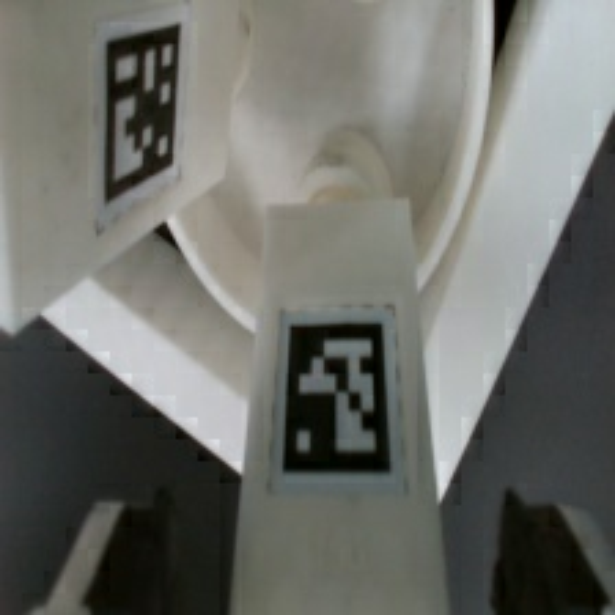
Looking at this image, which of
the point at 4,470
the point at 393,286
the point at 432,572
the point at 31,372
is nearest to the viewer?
the point at 432,572

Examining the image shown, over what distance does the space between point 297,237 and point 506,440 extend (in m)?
0.107

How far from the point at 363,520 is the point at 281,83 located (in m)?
0.093

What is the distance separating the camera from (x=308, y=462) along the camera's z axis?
3.48 inches

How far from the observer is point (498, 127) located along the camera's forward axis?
0.379 ft

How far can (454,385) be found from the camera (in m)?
0.136

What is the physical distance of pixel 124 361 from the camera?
0.164m

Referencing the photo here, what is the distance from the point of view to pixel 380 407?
9.3cm

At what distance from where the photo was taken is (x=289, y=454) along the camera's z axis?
8.9 centimetres

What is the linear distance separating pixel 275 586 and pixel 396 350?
4.0 centimetres

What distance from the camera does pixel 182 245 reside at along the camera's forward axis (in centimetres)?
14.9

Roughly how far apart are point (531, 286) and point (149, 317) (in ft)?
0.413

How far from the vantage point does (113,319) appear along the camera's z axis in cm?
16.0

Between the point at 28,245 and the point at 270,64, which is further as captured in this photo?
the point at 270,64

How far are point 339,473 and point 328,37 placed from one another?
0.279 feet

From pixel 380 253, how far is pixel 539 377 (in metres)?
0.086

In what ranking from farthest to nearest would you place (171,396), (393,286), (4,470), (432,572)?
(4,470) > (171,396) > (393,286) > (432,572)

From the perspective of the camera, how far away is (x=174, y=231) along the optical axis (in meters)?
0.148

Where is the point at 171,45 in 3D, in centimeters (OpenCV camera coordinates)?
(-3.4, -3.5, 10.5)

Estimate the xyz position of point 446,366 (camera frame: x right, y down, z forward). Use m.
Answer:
(0.042, 0.011, 0.134)

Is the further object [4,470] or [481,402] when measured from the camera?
[4,470]

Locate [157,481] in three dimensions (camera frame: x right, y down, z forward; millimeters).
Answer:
(-80, 52, 225)

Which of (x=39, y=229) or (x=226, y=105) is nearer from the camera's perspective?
(x=39, y=229)
